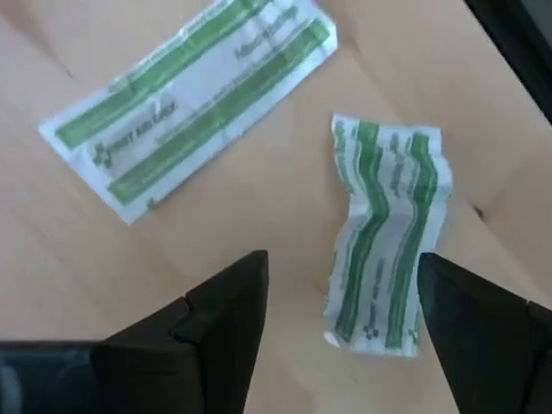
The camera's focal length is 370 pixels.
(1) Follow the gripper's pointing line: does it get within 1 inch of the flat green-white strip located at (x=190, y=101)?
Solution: nope
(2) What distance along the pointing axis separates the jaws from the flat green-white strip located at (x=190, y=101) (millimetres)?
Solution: 17 millimetres.
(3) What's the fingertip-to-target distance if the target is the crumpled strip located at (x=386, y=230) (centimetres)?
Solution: About 2.3 centimetres straight-line.
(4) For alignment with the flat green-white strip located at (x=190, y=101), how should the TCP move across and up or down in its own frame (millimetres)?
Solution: It's 47 millimetres to the left and 48 millimetres up in the gripper's frame.
